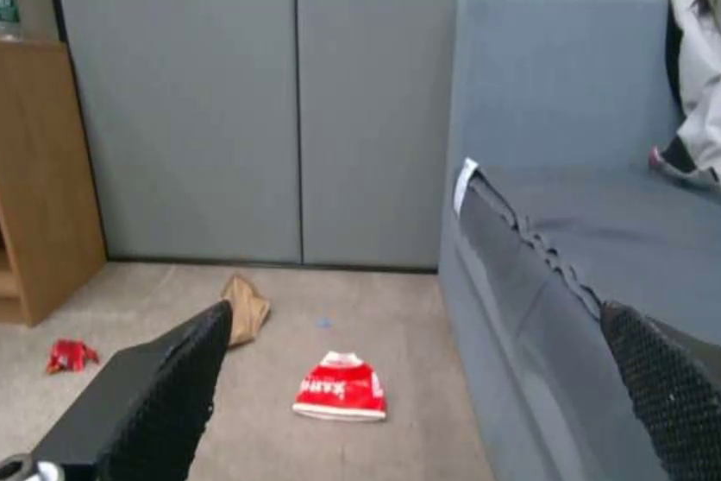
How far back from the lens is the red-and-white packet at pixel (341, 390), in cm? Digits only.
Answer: 80.7
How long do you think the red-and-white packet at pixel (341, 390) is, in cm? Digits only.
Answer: 15.5
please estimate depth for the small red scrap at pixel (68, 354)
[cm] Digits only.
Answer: 85.9
